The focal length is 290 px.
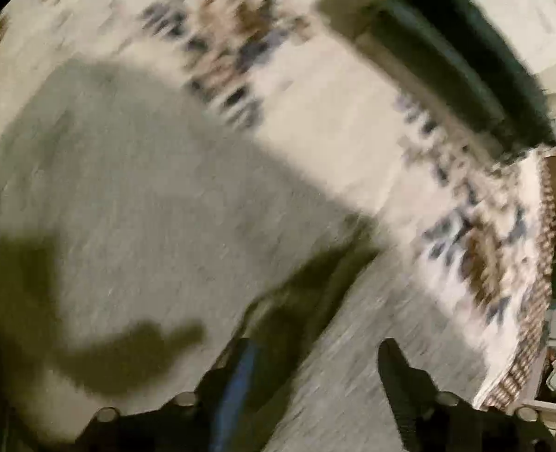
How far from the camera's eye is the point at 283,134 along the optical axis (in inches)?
10.21

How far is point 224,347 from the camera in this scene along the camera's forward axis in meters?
0.199

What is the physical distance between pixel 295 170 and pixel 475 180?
33.8cm

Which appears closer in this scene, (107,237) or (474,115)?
(107,237)

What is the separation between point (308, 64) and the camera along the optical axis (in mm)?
289

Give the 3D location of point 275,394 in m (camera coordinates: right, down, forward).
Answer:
(-0.005, 0.135, 0.200)

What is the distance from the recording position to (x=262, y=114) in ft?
0.833

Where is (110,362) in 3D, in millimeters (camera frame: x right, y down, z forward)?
(-123, 90, 159)

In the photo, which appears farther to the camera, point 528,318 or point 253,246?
point 528,318

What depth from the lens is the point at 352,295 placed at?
0.230 metres

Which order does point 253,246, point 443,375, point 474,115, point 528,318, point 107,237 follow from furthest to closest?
1. point 528,318
2. point 474,115
3. point 443,375
4. point 253,246
5. point 107,237

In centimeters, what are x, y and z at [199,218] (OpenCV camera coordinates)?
(-5.9, -0.7, 21.0)

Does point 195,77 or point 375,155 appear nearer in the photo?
point 195,77

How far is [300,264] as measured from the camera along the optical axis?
0.233 m

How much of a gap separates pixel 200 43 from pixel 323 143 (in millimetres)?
168

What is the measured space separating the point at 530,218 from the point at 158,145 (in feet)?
2.428

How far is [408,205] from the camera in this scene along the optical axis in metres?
0.308

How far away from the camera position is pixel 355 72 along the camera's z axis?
31.8cm

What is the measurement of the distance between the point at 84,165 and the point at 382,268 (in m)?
0.270

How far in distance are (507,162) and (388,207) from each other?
1.009ft

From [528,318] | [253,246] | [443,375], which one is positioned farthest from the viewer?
[528,318]

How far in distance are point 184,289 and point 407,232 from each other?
0.806 ft

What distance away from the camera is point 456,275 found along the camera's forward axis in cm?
32.8
